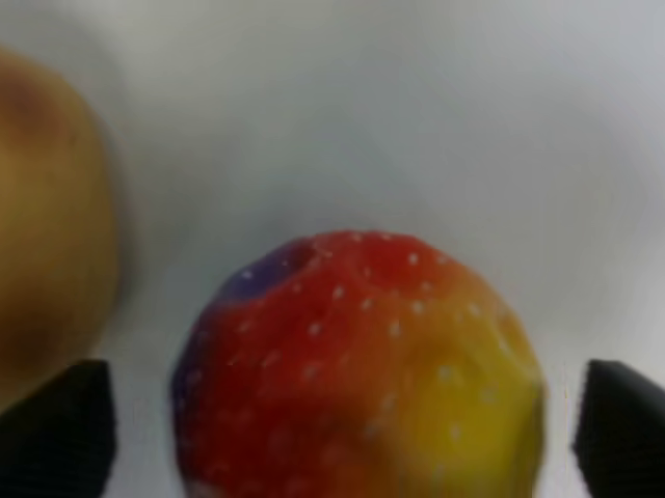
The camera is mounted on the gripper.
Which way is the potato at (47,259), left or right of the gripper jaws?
left
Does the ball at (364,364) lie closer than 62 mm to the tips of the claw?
yes
